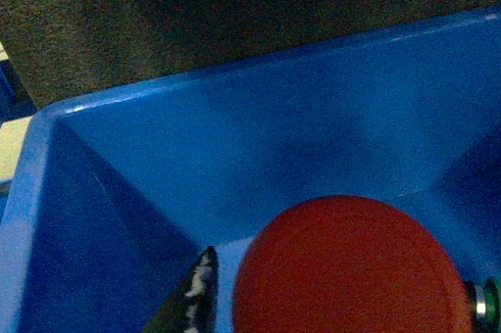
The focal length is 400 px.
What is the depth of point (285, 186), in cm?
32.3
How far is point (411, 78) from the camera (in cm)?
28.5
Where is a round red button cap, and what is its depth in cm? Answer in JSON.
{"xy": [351, 305], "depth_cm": 6.7}
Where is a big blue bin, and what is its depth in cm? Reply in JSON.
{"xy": [433, 118], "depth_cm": 31.9}
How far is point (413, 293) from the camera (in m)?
0.068
